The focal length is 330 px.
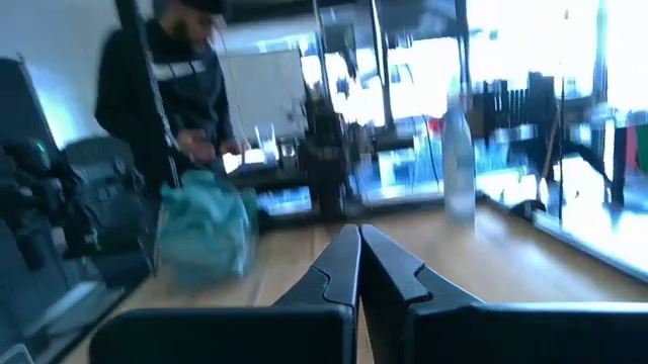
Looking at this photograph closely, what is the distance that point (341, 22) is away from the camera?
257.6 cm

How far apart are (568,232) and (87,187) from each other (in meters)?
1.004

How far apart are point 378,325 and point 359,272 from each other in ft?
0.045

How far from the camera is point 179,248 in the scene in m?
0.498

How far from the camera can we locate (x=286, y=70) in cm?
270.0

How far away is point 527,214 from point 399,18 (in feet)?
7.910

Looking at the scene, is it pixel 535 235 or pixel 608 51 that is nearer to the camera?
pixel 535 235

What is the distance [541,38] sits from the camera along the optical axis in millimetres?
2695

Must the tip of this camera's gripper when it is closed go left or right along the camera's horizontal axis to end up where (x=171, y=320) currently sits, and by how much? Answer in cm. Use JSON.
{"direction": "left", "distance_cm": 2.7}

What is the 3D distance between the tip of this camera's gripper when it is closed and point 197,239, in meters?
0.449

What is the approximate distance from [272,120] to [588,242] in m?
2.529

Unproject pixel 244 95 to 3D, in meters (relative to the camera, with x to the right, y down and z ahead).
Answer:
(-0.714, -0.732, 2.754)

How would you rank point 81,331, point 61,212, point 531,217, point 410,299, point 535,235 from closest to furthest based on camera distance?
point 410,299 < point 81,331 < point 535,235 < point 531,217 < point 61,212

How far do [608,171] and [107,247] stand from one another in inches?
143.45

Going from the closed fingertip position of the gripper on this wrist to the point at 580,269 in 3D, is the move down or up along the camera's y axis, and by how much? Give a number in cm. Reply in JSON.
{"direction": "down", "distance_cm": 10.1}

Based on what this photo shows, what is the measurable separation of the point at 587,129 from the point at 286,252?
3.261 m

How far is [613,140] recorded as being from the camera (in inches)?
109.43

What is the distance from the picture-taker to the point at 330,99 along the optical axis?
0.638 m

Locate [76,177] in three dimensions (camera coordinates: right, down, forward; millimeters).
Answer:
(-586, -12, 752)

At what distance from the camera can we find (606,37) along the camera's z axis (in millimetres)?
2583

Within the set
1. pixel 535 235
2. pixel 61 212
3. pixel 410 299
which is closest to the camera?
pixel 410 299

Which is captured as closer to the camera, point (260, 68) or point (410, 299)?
point (410, 299)

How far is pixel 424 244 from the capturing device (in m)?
0.599

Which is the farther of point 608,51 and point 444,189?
point 608,51

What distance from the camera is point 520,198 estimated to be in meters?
0.670

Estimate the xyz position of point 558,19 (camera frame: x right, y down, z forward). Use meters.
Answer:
(1.846, -1.318, 2.628)

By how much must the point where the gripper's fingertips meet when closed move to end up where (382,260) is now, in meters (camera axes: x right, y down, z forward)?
(0.002, 0.000, -0.031)
